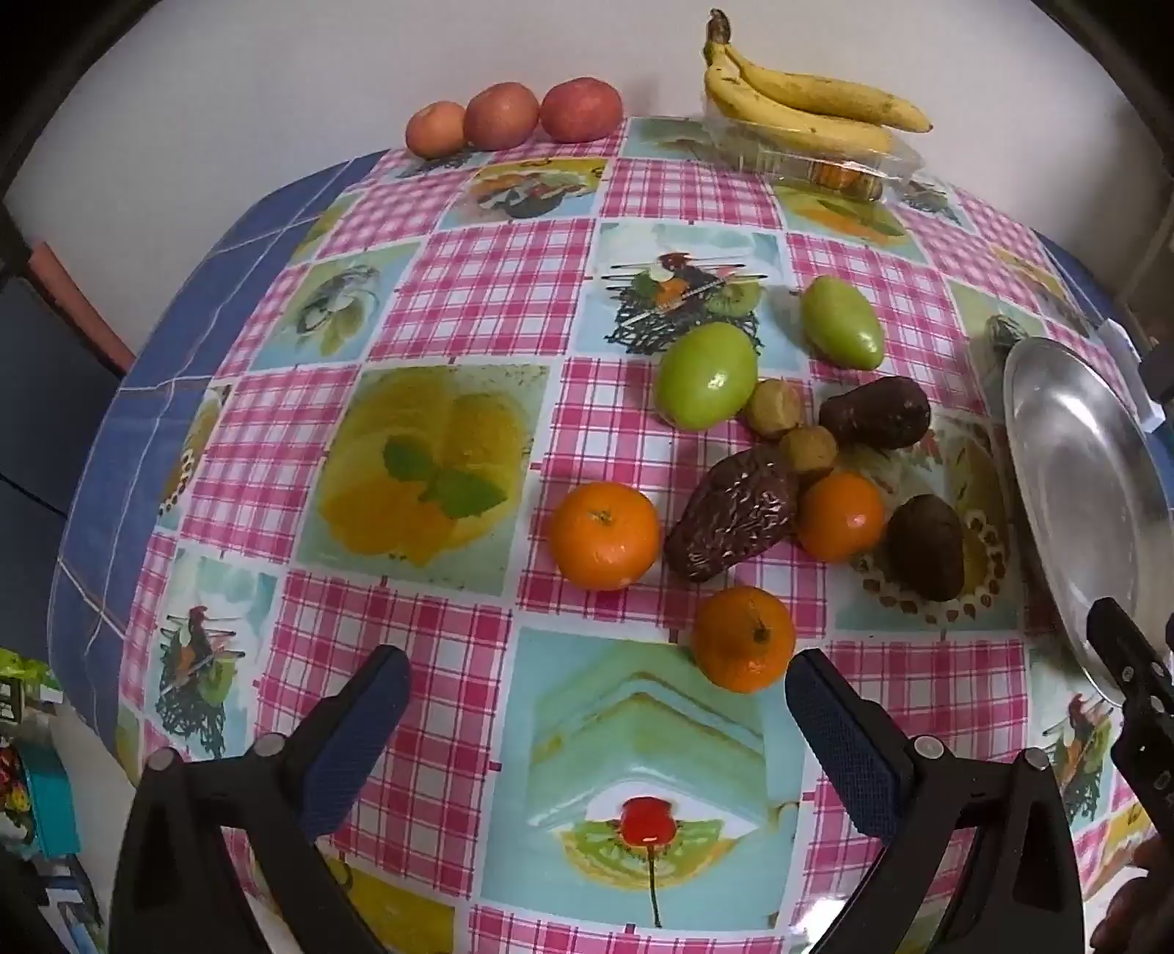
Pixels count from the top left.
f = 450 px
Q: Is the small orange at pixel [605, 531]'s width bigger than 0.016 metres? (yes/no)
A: Yes
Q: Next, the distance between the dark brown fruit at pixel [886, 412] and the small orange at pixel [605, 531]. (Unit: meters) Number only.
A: 0.135
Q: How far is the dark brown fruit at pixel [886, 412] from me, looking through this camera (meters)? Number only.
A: 0.164
